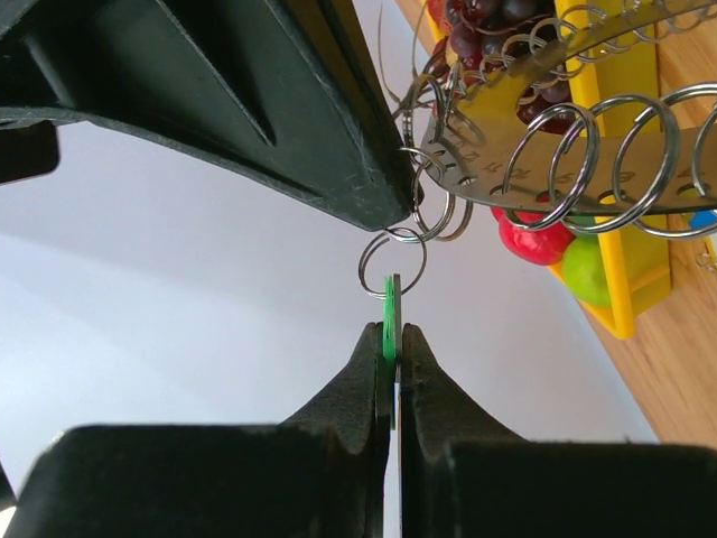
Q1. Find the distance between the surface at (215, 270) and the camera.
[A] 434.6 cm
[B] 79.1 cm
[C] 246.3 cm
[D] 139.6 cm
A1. B

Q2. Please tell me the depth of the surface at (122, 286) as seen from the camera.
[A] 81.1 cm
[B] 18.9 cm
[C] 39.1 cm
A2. A

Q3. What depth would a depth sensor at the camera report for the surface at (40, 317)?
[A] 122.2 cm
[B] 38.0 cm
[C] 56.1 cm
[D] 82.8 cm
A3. D

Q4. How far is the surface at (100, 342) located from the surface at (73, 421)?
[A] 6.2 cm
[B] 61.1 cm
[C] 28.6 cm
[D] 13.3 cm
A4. D

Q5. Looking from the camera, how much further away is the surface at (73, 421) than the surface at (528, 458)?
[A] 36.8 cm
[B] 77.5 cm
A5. B

